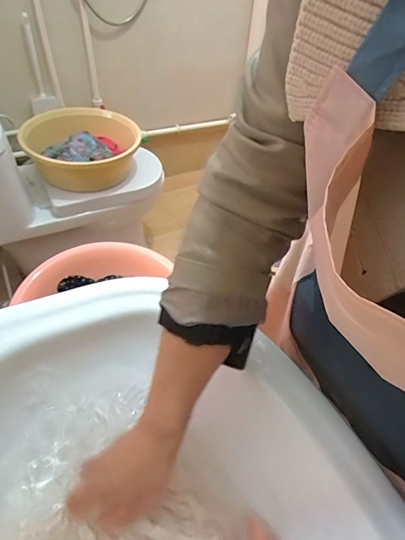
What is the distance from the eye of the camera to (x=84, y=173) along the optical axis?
109.5 centimetres

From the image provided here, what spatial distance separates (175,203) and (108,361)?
62.86 inches

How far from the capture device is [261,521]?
0.357m

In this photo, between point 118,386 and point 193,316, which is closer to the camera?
point 193,316

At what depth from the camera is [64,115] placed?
1.228 metres

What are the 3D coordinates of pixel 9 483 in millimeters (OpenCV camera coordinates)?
(-187, 206, 370)

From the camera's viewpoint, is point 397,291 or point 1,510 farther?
point 1,510

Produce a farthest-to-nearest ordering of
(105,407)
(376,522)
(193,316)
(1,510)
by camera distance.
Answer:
(105,407)
(1,510)
(376,522)
(193,316)

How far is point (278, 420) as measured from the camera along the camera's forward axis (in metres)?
0.420

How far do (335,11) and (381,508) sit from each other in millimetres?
383

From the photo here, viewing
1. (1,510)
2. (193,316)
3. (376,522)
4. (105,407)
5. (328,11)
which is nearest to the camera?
(328,11)

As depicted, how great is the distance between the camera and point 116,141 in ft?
4.435

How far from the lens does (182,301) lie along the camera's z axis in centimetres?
29.4

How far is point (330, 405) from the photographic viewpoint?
1.367ft

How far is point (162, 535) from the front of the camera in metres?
0.348

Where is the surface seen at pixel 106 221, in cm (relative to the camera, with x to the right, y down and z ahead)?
(-33.6, -17.2, 131.7)

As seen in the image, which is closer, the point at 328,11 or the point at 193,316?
the point at 328,11

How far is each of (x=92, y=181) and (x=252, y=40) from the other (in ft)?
3.384

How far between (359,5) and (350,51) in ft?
0.057

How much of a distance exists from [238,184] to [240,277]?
0.072 meters

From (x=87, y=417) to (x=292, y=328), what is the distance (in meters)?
0.251

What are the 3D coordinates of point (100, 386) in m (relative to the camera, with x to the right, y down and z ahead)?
(-0.114, 0.130, 0.423)

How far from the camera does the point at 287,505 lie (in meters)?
0.363
